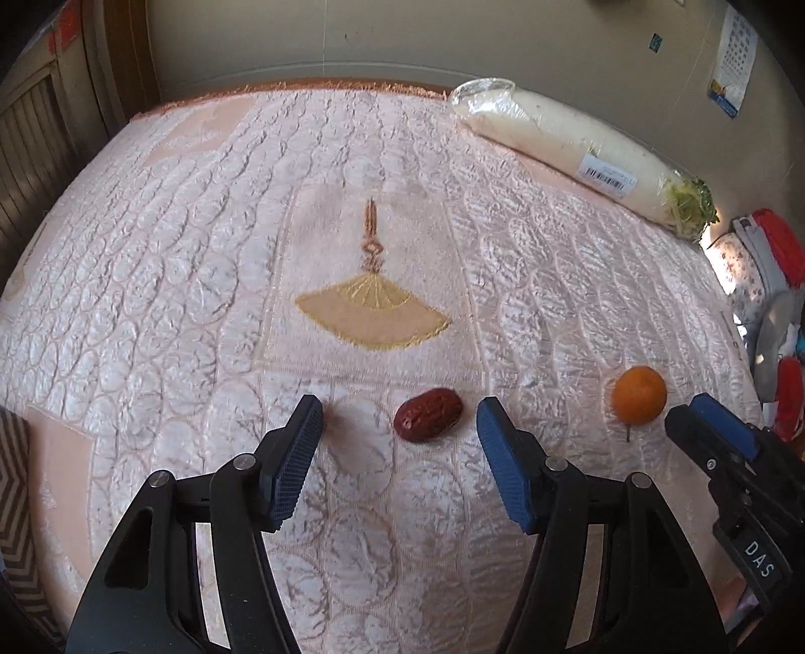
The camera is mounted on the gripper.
Starting at the dark red date in the picture, which direction, left or right, leads horizontally to the small orange @ x=639, y=395? Answer in JSON. -> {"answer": "right"}
To centre the small orange @ x=639, y=395 in the shot, which way should the camera pan, left or right? Answer in JSON. -> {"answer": "right"}
